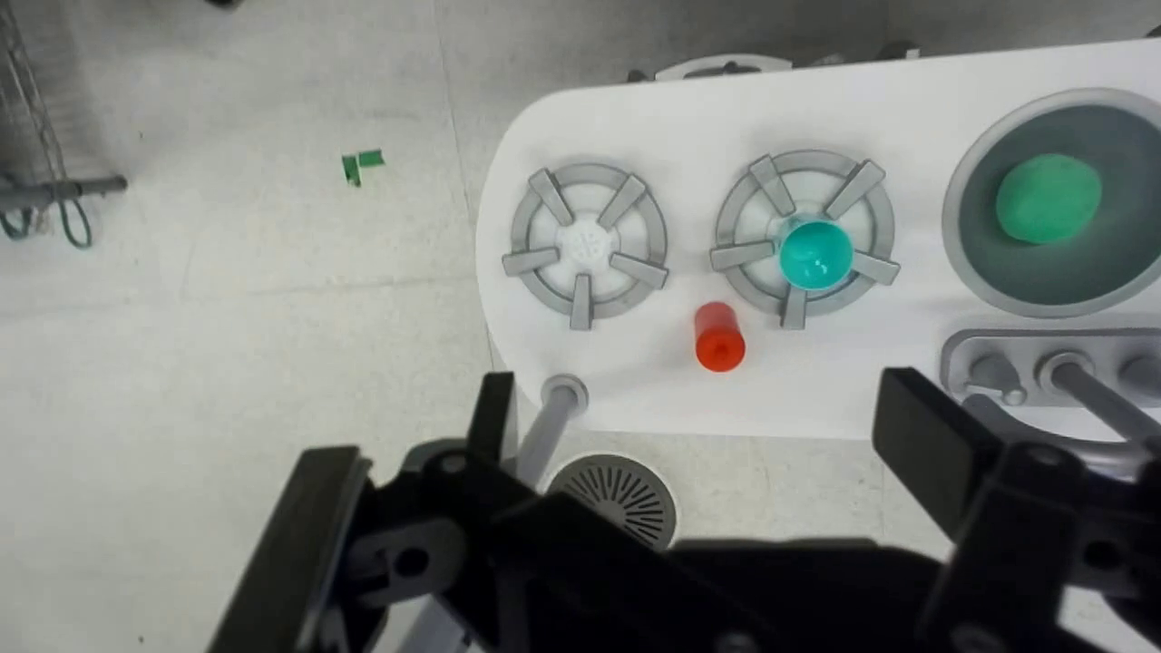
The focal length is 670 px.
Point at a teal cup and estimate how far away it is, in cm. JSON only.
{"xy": [815, 256], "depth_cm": 49.9}
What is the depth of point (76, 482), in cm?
145.4
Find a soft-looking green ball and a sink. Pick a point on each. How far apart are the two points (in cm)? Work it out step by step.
Soft-looking green ball: at (1048, 199), depth ≈ 51.3 cm
Sink: at (979, 244), depth ≈ 53.2 cm
Offset in the image plane ≈ 5.3 cm
Depth offset = 53.2 - 51.3 = 1.9 cm
Distance = √(offset in the image plane² + depth offset²) = √(5.3² + 1.9²) = 5.6 cm
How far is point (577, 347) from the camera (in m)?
0.625
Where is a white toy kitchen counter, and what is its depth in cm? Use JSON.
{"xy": [681, 110], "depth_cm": 54.1}
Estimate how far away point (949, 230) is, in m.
0.530
